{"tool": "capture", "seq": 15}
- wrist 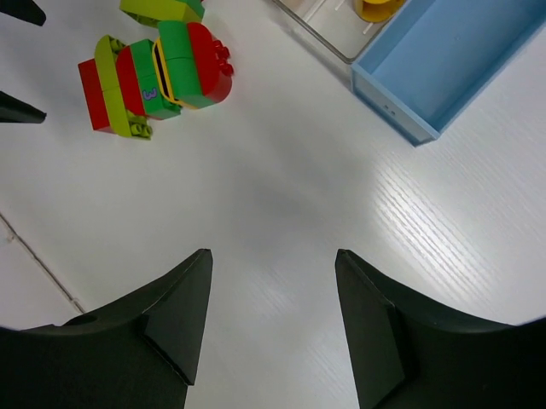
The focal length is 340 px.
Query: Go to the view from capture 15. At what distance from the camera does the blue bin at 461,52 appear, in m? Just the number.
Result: 0.266
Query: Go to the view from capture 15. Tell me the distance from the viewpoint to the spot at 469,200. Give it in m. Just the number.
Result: 0.277
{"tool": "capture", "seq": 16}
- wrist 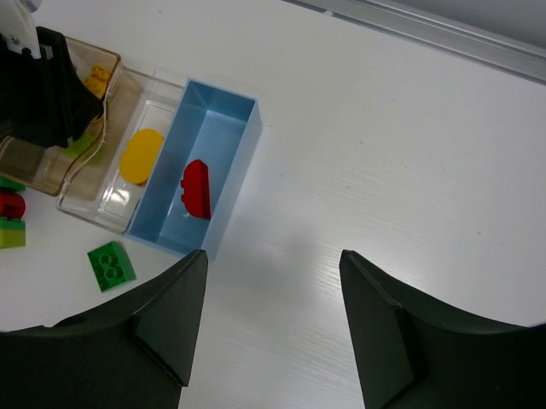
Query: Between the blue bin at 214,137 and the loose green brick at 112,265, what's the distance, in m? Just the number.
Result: 0.182
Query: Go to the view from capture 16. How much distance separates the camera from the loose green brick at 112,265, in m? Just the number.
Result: 0.363
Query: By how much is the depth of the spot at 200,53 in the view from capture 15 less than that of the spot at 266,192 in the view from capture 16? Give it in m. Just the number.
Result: 0.103
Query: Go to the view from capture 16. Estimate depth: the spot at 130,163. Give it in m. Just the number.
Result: 0.363
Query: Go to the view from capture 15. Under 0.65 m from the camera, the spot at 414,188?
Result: Yes
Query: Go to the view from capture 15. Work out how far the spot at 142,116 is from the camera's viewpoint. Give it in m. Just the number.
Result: 0.309
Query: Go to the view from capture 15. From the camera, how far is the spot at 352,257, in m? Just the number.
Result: 0.130
